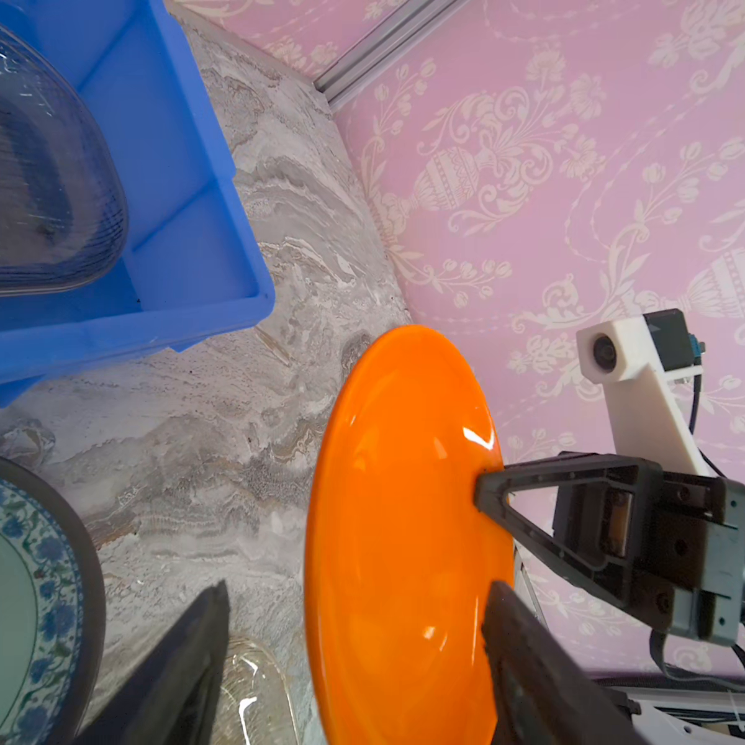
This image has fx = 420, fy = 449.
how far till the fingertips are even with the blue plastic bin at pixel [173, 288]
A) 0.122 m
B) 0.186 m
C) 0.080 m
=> B
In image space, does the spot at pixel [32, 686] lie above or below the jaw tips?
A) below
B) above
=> A
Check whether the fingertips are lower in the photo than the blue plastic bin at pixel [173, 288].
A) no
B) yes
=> B
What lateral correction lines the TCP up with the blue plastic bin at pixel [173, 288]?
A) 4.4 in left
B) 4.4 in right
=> A
